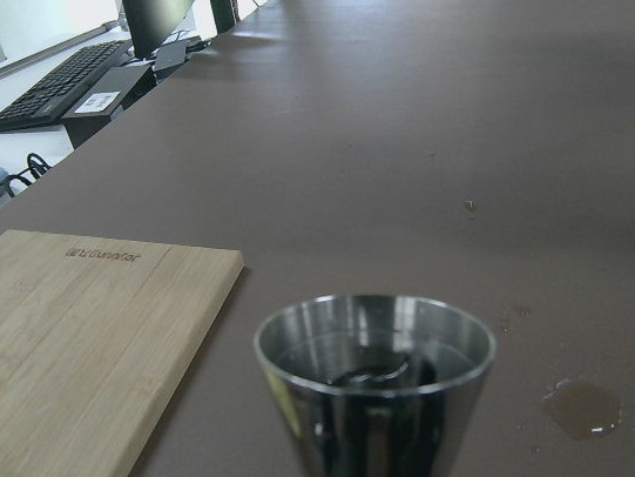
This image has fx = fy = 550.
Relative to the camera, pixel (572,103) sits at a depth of 65.5 cm.
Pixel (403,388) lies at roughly 12.6 cm from the camera.
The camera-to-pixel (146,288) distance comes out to 43.2 cm.
